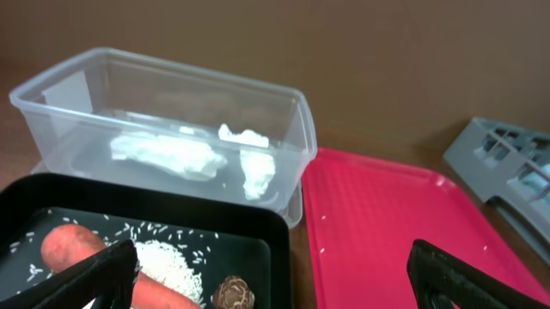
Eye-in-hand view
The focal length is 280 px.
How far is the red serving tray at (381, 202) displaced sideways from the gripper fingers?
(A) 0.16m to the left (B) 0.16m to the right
B
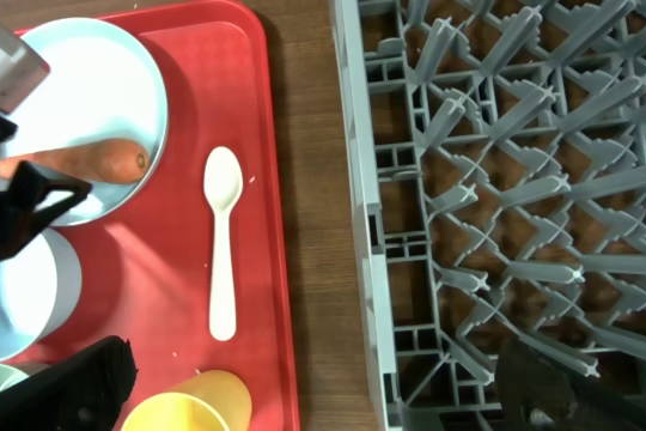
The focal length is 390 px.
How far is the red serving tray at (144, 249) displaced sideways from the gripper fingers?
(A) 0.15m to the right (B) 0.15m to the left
B
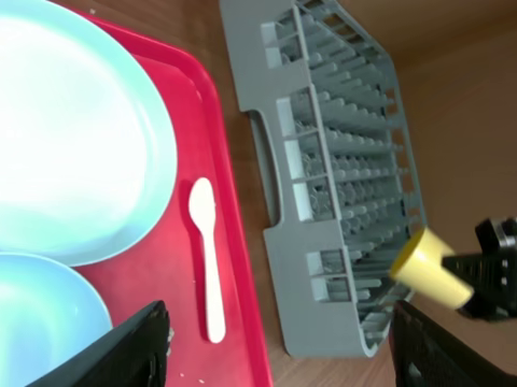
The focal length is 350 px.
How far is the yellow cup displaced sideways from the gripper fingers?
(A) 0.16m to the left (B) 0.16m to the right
B
